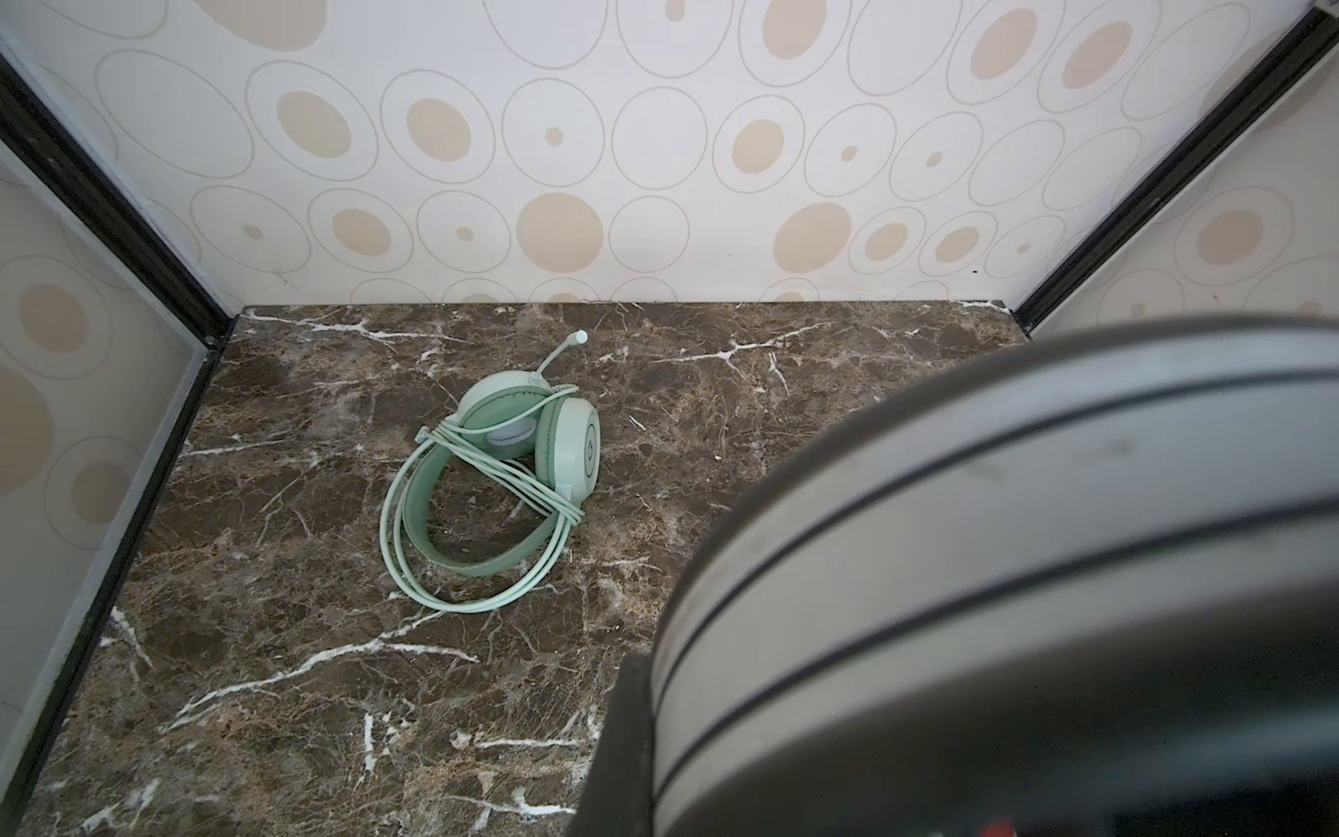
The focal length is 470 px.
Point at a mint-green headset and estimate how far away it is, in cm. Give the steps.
Location: (518, 416)
Opposite edges: (425, 427), (580, 507)
Apparent span = √((580 − 425)² + (507 − 427)²) = 174 px
Real span ≈ 17.7 cm
Distance from the camera = focal length × real span ÷ apparent span = 470 × 17.7 ÷ 174 = 47.8 cm
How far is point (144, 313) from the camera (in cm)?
51.8
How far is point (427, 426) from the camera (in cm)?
52.9
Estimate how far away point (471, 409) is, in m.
0.445
